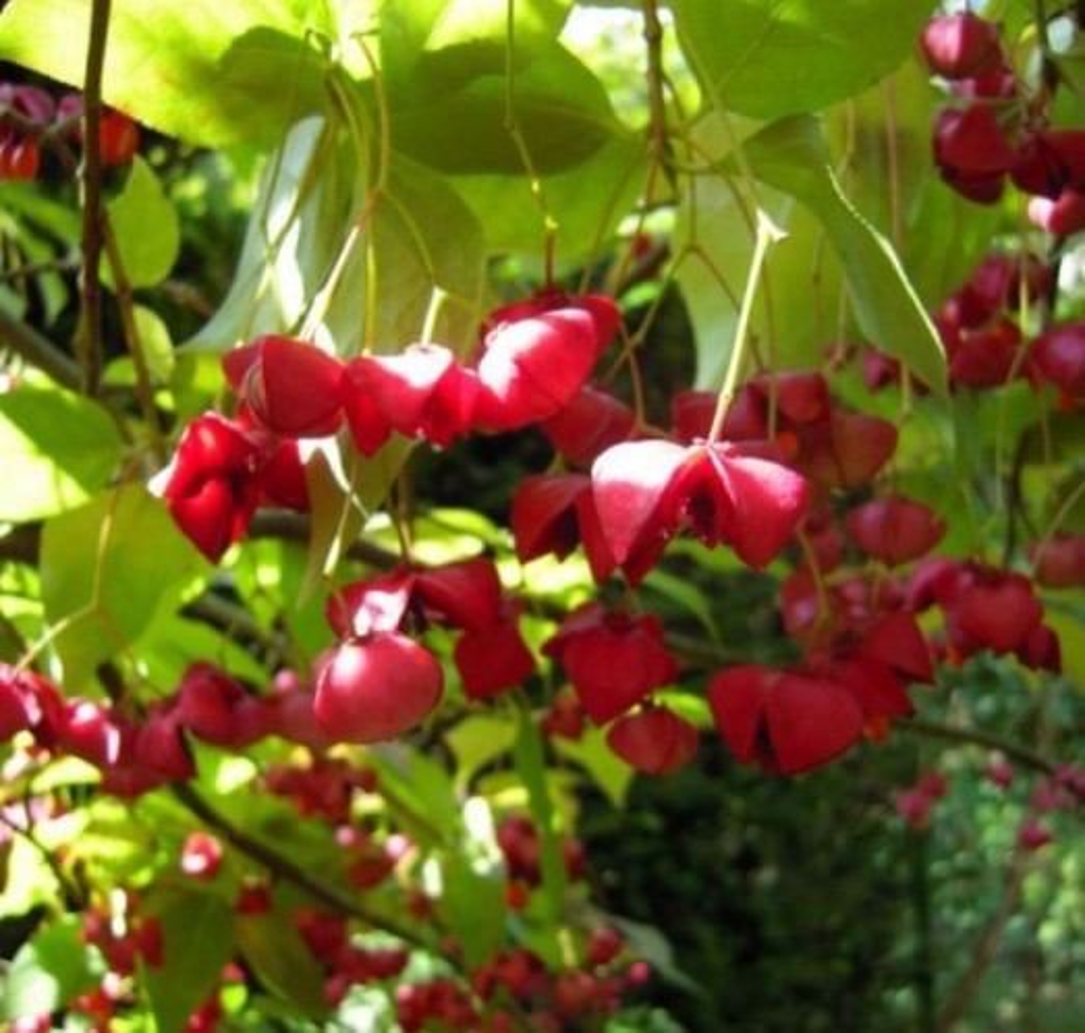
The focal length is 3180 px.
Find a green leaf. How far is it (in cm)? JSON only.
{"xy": [370, 258], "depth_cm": 29.9}
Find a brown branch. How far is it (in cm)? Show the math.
Pixel: (291, 868)
Edges: (173, 791), (432, 948)
Size in the image = √((432 - 173)² + (948 - 791)²) = 303 px
Real size ≈ 4.6 cm
Distance from the camera = focal length · real size / size in the image = 3180 · 4.6 / 303 = 48.3 cm
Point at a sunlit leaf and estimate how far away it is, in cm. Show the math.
Pixel: (853, 245)
Edges: (772, 125), (944, 393)
Size in the image = √((944 - 772)² + (393 - 125)²) = 318 px
Real size ≈ 3.1 cm
Distance from the camera = focal length · real size / size in the image = 3180 · 3.1 / 318 = 31.0 cm
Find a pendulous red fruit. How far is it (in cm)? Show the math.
Pixel: (374, 687)
Edges: (314, 706), (440, 671)
Size in the image = √((440 - 314)² + (706 - 671)²) = 131 px
Real size ≈ 1.2 cm
Distance from the camera = focal length · real size / size in the image = 3180 · 1.2 / 131 = 29.1 cm
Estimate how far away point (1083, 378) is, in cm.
37.6
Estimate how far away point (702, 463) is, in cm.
27.3
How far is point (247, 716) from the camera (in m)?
0.377
